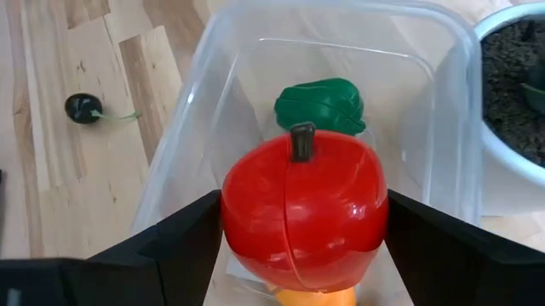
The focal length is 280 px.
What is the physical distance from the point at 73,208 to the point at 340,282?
0.205 metres

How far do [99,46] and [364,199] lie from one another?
275 mm

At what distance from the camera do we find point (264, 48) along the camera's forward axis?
0.227 m

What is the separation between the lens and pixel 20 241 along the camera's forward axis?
197 millimetres

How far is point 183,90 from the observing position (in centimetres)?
22.3

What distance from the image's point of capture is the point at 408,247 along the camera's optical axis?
0.276ft

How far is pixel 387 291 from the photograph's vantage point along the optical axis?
161 millimetres

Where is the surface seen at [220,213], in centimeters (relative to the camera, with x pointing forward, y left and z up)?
(9.7, 2.0, -2.1)

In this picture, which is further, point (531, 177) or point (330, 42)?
point (330, 42)

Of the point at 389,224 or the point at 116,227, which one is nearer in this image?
the point at 389,224

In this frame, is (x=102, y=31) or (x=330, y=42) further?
(x=102, y=31)

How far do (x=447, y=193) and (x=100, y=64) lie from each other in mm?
289

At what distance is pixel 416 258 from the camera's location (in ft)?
0.262

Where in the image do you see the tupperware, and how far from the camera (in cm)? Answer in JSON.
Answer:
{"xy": [213, 76], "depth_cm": 22.3}

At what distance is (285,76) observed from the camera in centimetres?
21.7

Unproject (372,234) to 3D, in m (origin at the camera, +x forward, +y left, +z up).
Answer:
(0.082, -0.028, -0.024)

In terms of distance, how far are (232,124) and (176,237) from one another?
14.7cm

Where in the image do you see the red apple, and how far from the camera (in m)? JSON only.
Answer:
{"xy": [300, 208], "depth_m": 0.077}

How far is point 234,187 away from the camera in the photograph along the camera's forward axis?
88mm
